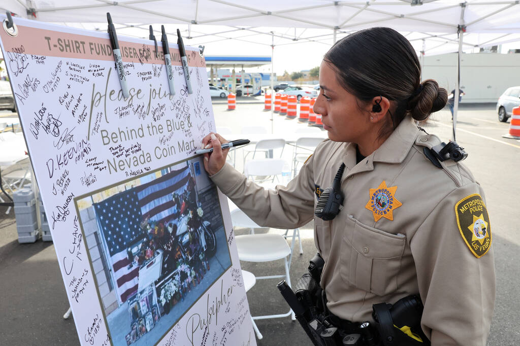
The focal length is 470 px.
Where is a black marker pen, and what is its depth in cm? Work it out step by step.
Position in the image: (118, 57)
Edge pixels: (107, 12), (126, 97)
Size in the image = sqrt((126 - 107)^2 + (97 - 12)^2) = 87 px
True size ≈ 13.1 cm
Depth = focal length * true size / size in the image = 470 * 13.1 / 87 = 70.8 cm
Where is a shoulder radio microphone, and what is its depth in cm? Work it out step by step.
Position in the image: (331, 199)
Edge pixels: (323, 219), (344, 164)
Size in the image = sqrt((344 - 323)^2 + (219 - 164)^2) = 59 px
True size ≈ 10.1 cm
Depth = focal length * true size / size in the image = 470 * 10.1 / 59 = 80.5 cm
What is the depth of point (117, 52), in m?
0.711
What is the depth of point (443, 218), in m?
0.691
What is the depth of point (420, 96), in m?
0.782
